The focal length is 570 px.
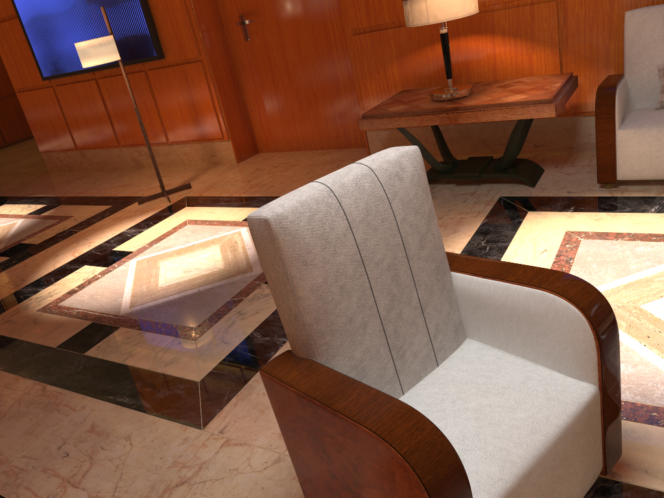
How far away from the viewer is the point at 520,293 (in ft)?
5.00

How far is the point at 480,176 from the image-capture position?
12.5 feet

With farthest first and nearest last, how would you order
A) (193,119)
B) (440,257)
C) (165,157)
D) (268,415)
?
1. (165,157)
2. (193,119)
3. (268,415)
4. (440,257)

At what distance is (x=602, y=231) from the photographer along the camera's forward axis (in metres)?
2.94

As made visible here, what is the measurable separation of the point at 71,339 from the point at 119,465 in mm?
1191

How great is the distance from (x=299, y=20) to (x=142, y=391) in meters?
3.75

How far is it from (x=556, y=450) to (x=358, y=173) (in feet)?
2.68

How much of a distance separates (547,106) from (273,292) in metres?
2.39

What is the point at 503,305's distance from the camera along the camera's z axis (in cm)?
158

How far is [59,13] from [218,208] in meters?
3.21

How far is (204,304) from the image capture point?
3.11 m

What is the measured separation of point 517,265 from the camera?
162 cm

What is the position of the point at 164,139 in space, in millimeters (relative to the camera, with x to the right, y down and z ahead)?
(-1795, -931, 6153)

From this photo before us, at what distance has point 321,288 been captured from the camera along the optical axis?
139 centimetres

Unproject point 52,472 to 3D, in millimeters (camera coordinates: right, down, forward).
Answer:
(-1027, 907, 2115)

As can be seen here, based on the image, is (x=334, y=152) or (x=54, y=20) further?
(x=54, y=20)

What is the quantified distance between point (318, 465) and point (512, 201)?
252 centimetres

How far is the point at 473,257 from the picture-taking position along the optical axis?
68.7 inches

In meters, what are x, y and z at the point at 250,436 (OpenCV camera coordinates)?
(-0.29, 0.76, 2.08)

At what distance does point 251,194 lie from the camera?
4779 millimetres

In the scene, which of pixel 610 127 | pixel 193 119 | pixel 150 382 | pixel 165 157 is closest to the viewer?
pixel 150 382

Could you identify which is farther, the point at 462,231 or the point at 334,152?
the point at 334,152

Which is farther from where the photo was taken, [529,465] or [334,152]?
[334,152]
